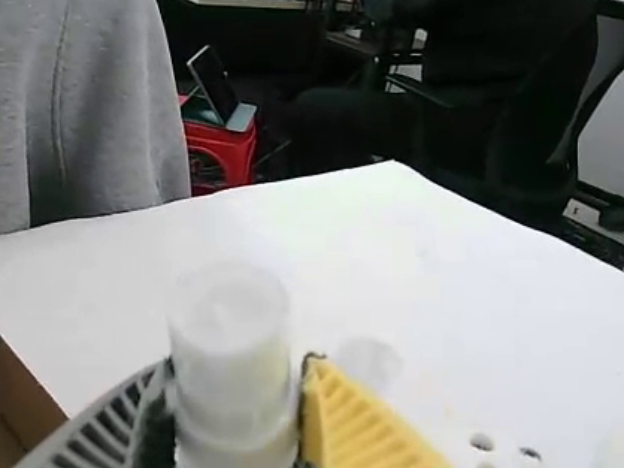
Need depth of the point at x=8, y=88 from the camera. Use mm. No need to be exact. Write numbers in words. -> five hundred thirty-four millimetres
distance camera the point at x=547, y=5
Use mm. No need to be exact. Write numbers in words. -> one thousand four hundred seventy-four millimetres
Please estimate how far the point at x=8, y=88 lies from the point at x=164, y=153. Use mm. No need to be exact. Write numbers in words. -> one hundred ninety-three millimetres
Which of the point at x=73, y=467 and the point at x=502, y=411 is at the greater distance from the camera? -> the point at x=502, y=411
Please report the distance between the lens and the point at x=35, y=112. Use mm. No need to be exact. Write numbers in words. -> five hundred seventy-five millimetres
